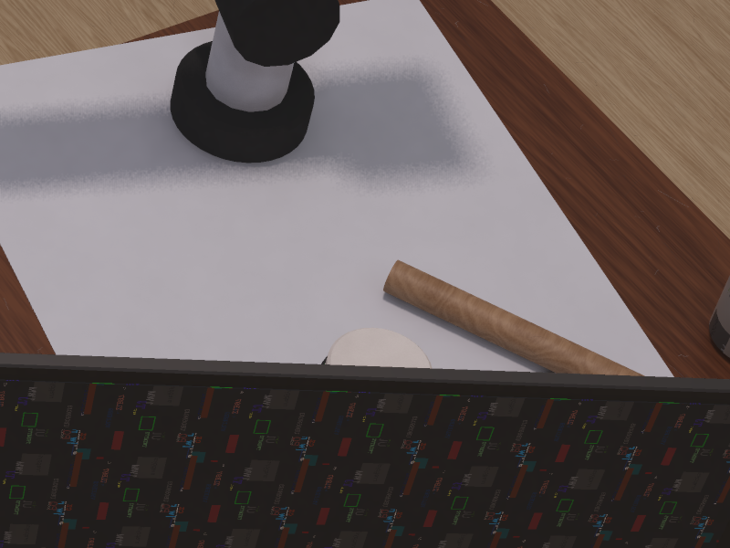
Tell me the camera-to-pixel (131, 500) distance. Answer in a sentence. The depth of pixel (131, 500) is 1.17 m.
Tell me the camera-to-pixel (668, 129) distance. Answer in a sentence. The depth of pixel (668, 129) is 3.21 m.
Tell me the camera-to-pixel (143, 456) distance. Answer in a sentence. The depth of pixel (143, 456) is 1.15 m.
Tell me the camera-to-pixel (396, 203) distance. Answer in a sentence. The depth of pixel (396, 203) is 1.93 m.
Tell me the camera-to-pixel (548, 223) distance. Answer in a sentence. The depth of pixel (548, 223) is 1.95 m.
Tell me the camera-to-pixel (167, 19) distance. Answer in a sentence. The depth of pixel (167, 19) is 3.16 m.
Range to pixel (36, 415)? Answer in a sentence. The range from the camera to pixel (36, 415) is 1.12 m.
